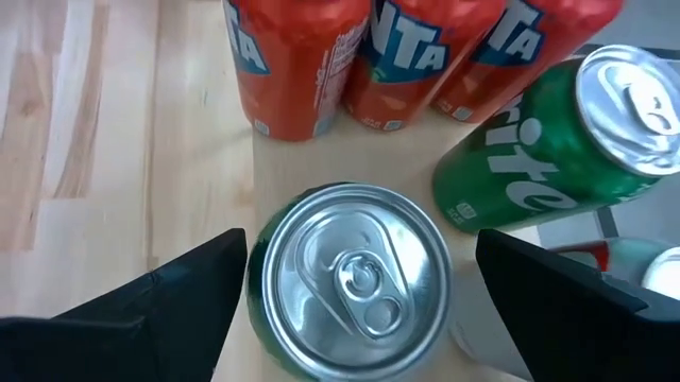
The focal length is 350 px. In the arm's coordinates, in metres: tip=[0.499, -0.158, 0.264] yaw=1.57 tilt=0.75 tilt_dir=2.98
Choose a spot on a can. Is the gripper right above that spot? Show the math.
Can: at (356, 278)
Spot straight below the gripper: (371, 246)
Offset right in the picture ≈ -0.008 m
Offset up in the picture ≈ -0.011 m
Picture right, in the arm's axes = (cos(yaw), sin(yaw)) = (cos(1.57), sin(1.57)) = (0.001, 1.000)
Picture up, in the arm's axes = (-sin(yaw), cos(yaw)) = (-1.000, 0.001)
Move = offset right × picture right + offset up × picture up = -0.008 × (0.001, 1.000) + (-0.011) × (-1.000, 0.001) = (0.011, -0.008) m
Target = tip + move = (0.499, -0.158) + (0.011, -0.008) = (0.510, -0.166) m
Distance to move = √(0.011² + (-0.008)²) = 0.014 m
Lined up (within 0.02 m)? 0.014 < 0.02, so yes
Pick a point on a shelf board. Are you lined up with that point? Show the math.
Shelf board: at (351, 161)
Spot straight below the gripper: (371, 246)
Offset right in the picture ≈ 0.013 m (measured parallel to the ground, though from here the point appears left of the landing spot)
Offset up in the picture ≈ 0.080 m
Picture right, in the arm's axes = (cos(yaw), sin(yaw)) = (cos(1.57), sin(1.57)) = (0.001, 1.000)
Picture up, in the arm's axes = (-sin(yaw), cos(yaw)) = (-1.000, 0.001)
Move = offset right × picture right + offset up × picture up = 0.013 × (0.001, 1.000) + 0.080 × (-1.000, 0.001) = (-0.080, 0.013) m
Target = tip + move = (0.499, -0.158) + (-0.080, 0.013) = (0.419, -0.145) m
Distance to move = √((-0.080)² + 0.013²) = 0.081 m
Lined up (within 0.02 m)? 0.081 ≥ 0.02, so no
